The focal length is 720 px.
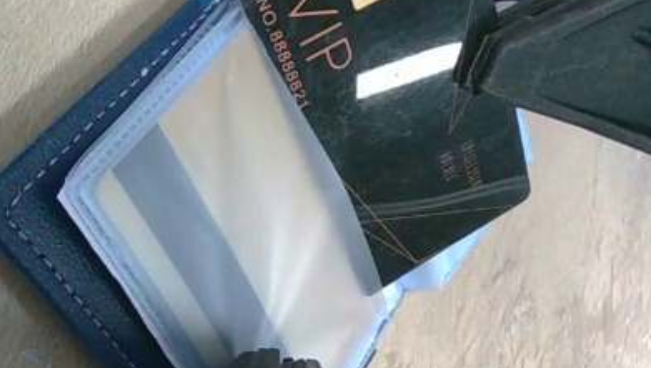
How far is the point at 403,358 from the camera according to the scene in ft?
0.693

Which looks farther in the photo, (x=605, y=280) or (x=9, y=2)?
(x=605, y=280)

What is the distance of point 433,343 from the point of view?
22.6 centimetres

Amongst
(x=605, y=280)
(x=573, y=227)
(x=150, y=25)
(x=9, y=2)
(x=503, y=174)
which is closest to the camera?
(x=9, y=2)

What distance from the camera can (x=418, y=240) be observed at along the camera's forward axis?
0.182 m

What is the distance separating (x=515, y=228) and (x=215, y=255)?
0.163 meters

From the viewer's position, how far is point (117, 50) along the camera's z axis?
131 millimetres

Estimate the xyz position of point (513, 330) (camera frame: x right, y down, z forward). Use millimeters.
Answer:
(73, 57, 276)

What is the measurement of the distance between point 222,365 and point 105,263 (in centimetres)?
3.6

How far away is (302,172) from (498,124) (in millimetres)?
51

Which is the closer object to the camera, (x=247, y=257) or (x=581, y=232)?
(x=247, y=257)

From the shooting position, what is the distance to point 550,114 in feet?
0.564

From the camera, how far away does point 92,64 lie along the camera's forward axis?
127 mm

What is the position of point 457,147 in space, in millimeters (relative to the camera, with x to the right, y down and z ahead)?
(32, -9, 176)

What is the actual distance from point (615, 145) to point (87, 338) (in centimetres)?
31.8

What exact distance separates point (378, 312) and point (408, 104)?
5.7 cm

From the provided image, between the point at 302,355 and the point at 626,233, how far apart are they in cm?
28.8

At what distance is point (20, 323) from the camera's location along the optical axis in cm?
11.5

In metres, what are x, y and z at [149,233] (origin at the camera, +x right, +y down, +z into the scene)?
(-0.032, 0.009, 0.130)

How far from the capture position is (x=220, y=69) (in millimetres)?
145

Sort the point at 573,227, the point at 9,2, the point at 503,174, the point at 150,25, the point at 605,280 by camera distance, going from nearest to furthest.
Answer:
1. the point at 9,2
2. the point at 150,25
3. the point at 503,174
4. the point at 573,227
5. the point at 605,280

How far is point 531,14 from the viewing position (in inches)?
6.65

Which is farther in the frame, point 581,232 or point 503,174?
point 581,232
